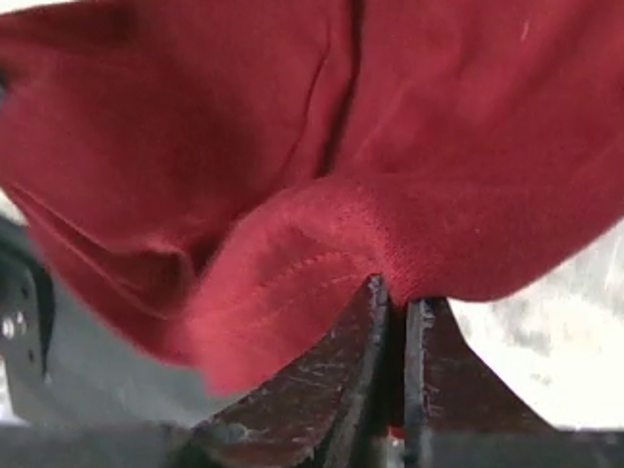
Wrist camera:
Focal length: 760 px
depth from camera for the spot at (76, 357)
a. 31cm
b. 43cm
Answer: b. 43cm
At what distance from the camera does the spot at (45, 139) appear?
a. 37cm
b. 23cm
c. 61cm
Answer: b. 23cm
What's the camera depth reading for the spot at (613, 10)?
a. 18cm
b. 44cm
c. 28cm
Answer: a. 18cm
